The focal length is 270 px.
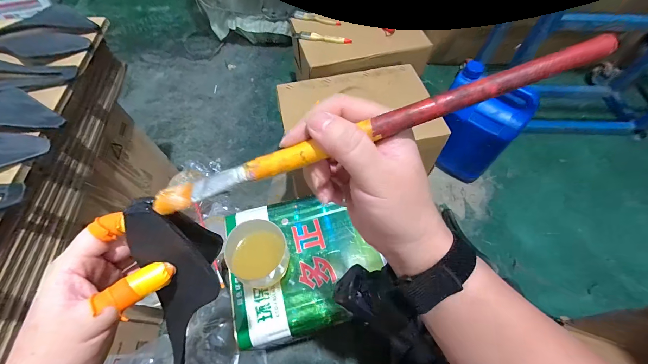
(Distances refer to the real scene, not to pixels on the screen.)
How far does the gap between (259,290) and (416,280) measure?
328 millimetres

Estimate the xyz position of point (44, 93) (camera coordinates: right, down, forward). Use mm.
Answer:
(-427, -135, 419)

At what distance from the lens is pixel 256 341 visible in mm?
422

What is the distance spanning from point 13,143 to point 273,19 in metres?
0.940

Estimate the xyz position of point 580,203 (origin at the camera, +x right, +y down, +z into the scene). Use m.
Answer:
(0.734, 0.062, 0.786)

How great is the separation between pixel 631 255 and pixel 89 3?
235.3cm

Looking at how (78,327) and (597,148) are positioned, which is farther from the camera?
(597,148)

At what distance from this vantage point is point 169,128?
939 millimetres

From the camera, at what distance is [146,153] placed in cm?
66.0

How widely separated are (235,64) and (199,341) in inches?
37.63

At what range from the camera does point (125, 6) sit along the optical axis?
4.695ft

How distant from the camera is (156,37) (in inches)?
53.76

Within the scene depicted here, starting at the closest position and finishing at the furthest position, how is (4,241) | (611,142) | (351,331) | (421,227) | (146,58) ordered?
(421,227) → (4,241) → (351,331) → (611,142) → (146,58)

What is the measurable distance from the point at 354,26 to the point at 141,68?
0.910 metres

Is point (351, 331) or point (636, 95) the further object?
point (636, 95)

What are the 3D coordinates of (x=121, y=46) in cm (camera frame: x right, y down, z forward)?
(-100.3, -67.5, 136.3)

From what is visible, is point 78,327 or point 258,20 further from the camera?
point 258,20

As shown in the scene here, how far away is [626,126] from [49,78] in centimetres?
144.9

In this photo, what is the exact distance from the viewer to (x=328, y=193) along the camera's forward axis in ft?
0.627

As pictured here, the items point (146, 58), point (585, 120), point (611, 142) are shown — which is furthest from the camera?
point (146, 58)

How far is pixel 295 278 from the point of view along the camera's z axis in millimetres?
460

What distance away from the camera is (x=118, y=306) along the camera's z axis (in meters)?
0.197

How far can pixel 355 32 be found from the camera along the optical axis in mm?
772
